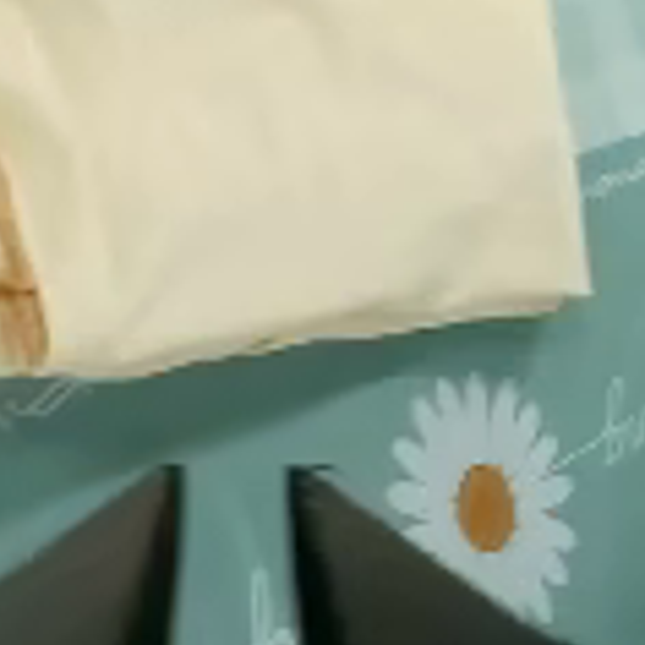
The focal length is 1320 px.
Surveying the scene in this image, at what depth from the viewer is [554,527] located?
591 millimetres

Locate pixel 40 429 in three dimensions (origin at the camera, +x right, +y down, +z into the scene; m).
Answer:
(-0.091, 0.035, 0.422)

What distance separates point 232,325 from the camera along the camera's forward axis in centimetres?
40.7

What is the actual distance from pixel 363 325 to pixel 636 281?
9.32 inches

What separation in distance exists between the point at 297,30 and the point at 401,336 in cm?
14.9

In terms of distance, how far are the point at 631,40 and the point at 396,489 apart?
0.299 meters

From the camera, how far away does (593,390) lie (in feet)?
2.050

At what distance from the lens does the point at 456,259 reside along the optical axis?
497mm

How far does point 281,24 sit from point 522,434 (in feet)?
0.762

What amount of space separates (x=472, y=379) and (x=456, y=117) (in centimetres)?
12.3

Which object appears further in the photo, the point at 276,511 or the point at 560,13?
the point at 560,13

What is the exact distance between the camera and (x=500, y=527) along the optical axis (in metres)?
0.566

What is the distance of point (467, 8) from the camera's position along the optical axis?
51.8 centimetres

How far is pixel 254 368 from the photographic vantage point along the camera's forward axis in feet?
1.595

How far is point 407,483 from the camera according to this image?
1.743ft

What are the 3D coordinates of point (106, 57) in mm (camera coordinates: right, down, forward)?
(-64, -79, 386)

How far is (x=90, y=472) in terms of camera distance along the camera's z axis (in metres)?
0.432

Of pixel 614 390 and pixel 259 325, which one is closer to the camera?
pixel 259 325

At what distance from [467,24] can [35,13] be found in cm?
20.2

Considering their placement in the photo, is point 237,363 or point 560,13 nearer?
point 237,363

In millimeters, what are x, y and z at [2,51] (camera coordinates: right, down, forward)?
(-89, -76, 362)
